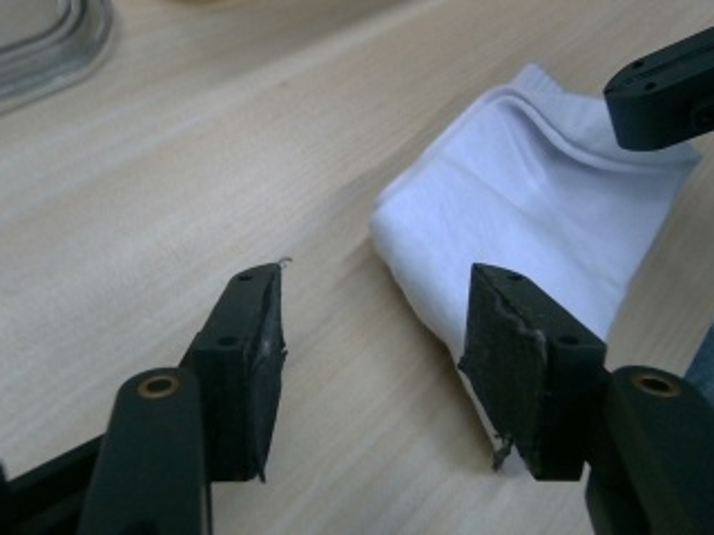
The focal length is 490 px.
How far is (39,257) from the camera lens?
0.129 meters

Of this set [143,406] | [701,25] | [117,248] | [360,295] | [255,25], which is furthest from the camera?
[701,25]

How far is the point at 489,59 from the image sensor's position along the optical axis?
0.229 metres

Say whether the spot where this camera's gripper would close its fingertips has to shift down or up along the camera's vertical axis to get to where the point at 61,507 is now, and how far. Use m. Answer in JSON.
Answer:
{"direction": "down", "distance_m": 0.024}

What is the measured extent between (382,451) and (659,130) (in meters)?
0.125

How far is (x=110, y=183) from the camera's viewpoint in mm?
143

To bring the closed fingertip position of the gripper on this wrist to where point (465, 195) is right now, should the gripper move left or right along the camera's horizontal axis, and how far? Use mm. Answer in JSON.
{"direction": "right", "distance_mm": 32}

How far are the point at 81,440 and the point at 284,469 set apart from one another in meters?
0.053

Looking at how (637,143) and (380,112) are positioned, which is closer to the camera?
(637,143)

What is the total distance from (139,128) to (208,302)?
0.062 metres

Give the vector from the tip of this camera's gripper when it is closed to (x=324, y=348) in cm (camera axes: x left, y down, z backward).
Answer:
(1.5, 1.8, -3.7)

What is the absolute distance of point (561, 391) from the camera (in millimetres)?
64

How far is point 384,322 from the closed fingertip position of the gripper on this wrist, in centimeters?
4.9

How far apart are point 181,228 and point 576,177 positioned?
148mm

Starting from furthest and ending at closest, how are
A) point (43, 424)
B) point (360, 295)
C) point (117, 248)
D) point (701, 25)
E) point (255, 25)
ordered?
point (701, 25) > point (255, 25) > point (360, 295) > point (117, 248) > point (43, 424)

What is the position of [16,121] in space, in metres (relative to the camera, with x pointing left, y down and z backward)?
(0.101, -0.043, -0.139)

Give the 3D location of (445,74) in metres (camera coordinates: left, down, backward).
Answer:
(-0.038, -0.085, -0.214)

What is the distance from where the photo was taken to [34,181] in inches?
5.31

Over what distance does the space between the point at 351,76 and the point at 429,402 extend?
0.128m

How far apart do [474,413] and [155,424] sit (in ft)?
0.407

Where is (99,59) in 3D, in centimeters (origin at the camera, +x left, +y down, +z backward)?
(8.5, -6.9, -15.5)

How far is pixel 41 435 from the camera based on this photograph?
0.115 meters

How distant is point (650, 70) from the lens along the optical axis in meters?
0.145

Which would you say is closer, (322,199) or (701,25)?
(322,199)

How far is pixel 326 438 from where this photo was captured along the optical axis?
141mm

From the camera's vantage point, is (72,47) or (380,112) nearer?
(72,47)

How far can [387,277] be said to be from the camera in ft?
0.551
